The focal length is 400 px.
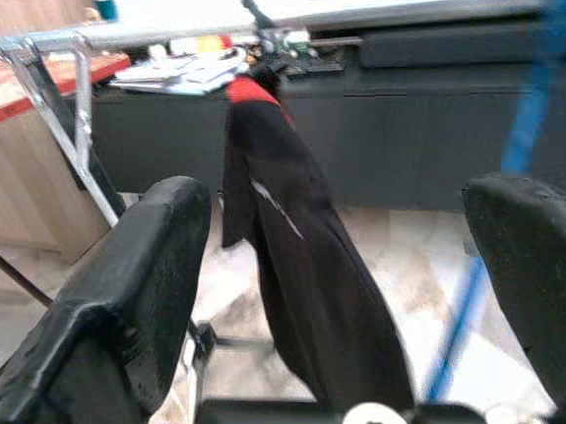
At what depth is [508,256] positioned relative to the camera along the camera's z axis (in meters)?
0.084

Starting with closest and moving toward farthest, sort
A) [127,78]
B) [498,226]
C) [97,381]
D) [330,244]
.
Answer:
1. [97,381]
2. [498,226]
3. [330,244]
4. [127,78]

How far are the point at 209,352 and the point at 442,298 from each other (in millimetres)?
663

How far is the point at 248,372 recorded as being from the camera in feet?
3.187

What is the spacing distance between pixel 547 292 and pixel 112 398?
7.8cm

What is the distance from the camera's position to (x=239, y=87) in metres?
0.262

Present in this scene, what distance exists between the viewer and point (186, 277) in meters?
0.082

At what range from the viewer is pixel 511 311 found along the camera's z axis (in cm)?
8.6

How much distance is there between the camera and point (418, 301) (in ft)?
3.614

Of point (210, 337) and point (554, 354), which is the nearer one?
point (554, 354)

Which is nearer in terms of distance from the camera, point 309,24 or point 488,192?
point 488,192

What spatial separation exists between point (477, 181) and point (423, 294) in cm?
110.6

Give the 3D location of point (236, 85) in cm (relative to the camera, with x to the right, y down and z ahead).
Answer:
(-3.1, -8.5, 26.4)

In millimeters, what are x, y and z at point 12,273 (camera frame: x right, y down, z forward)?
(-706, 162, 1034)

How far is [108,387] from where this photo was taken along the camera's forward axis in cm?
6.4

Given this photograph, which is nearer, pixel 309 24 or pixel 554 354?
pixel 554 354

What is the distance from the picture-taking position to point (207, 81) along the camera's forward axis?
1.018 metres

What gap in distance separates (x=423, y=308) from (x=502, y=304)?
1.072 m

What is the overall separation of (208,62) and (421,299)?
91.0cm

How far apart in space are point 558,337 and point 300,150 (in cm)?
19.9

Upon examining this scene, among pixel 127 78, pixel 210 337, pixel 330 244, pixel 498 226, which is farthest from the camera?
pixel 127 78

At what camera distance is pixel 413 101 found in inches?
34.77

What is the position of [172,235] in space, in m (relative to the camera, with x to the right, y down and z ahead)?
(-0.020, 0.004, 0.073)
